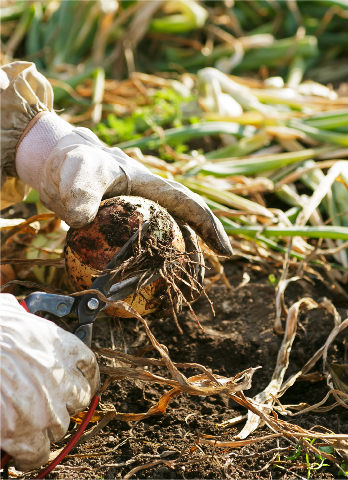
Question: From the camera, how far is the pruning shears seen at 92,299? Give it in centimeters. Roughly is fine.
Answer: I'd estimate 47 cm.

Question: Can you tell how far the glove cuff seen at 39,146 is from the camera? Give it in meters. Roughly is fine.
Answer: The glove cuff seen at 39,146 sits about 0.56 m away.

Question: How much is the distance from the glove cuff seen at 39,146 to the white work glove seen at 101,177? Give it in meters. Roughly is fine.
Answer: About 0.08 m, straight-line.

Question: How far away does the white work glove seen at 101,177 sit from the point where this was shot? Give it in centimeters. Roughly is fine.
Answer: 51 cm or so.

